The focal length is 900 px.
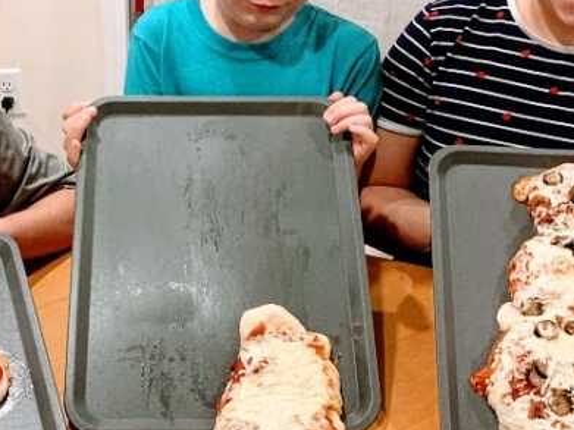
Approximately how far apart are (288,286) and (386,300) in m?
0.19

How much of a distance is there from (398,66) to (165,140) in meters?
0.46

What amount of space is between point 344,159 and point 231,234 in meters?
0.18

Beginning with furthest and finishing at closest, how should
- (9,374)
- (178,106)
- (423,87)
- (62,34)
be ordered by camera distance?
(62,34) > (423,87) > (178,106) > (9,374)

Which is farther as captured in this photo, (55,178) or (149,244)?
(55,178)

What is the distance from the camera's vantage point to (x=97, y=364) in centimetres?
103

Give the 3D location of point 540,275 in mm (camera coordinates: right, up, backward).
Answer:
(288, -67, -1064)

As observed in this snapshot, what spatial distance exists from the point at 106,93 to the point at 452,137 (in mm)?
1491

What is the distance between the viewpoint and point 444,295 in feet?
3.54

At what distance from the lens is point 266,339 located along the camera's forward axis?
3.35ft

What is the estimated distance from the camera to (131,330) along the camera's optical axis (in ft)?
3.46

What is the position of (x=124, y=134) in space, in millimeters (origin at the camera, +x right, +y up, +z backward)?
(-218, 108, -1177)

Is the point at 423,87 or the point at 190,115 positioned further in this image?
the point at 423,87

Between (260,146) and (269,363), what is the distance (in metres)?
0.31

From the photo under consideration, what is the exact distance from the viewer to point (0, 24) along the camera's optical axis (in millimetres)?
2507

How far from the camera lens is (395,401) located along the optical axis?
3.54 ft

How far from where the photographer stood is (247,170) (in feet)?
3.82

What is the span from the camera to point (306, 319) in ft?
3.55

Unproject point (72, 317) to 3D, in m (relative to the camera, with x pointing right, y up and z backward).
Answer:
(-0.25, -0.12, -1.04)

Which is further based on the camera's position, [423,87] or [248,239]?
[423,87]

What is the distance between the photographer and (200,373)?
104 centimetres

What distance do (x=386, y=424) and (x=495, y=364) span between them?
5.5 inches

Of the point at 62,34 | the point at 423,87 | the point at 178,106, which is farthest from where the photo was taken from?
the point at 62,34
